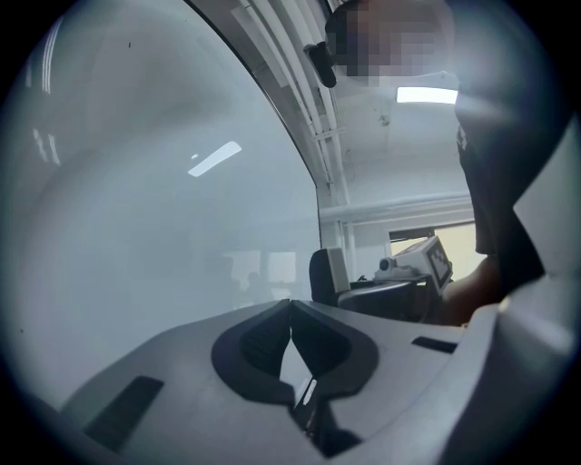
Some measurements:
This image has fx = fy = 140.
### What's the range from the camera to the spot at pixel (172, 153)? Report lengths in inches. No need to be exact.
4

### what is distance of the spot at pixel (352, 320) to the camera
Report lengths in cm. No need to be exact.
6

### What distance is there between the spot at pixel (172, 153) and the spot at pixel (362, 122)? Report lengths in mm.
2662

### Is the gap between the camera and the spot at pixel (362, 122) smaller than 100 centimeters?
No

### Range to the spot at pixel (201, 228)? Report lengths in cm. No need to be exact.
13

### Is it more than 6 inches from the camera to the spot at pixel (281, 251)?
Yes

